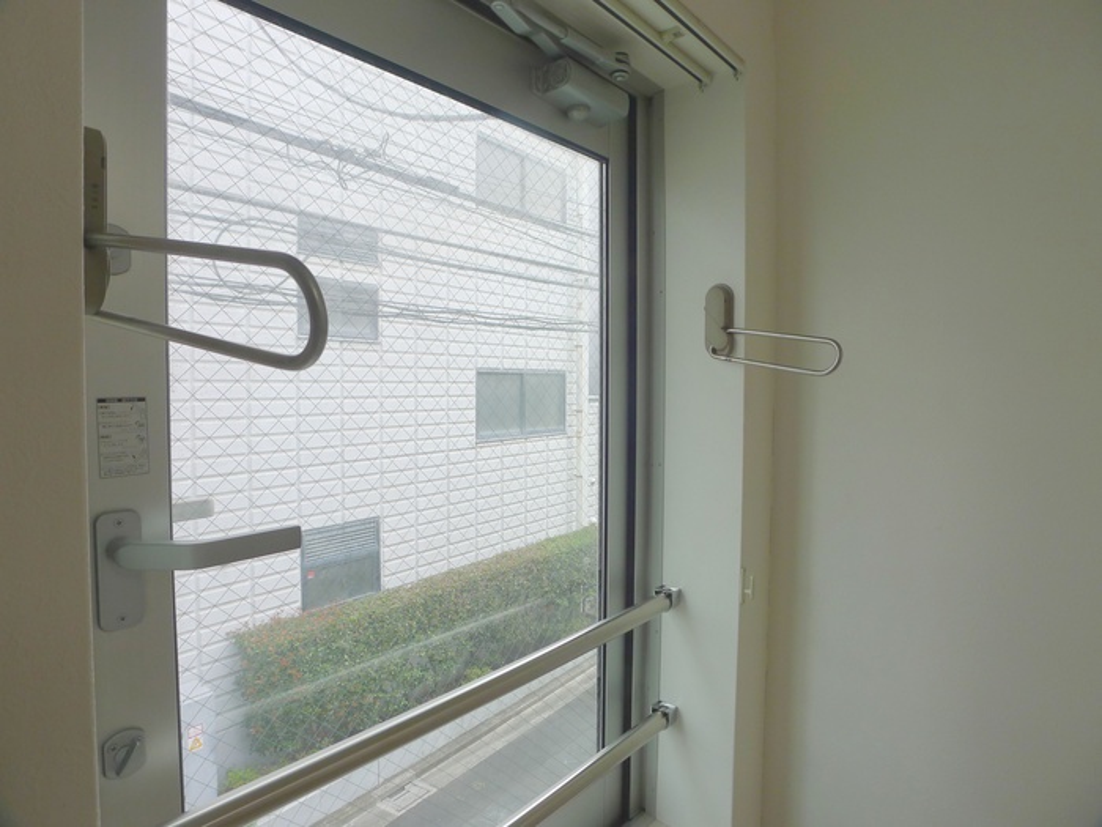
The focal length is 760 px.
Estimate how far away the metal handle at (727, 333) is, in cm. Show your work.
Edges: (704, 300), (839, 367)
Physical span ≈ 20.2 cm
Span in pixels = sqrt((839 - 704)^2 + (367 - 300)^2) = 151 px
Depth = focal length * physical span / span in pixels = 760 * 20.2 / 151 = 101.7 cm
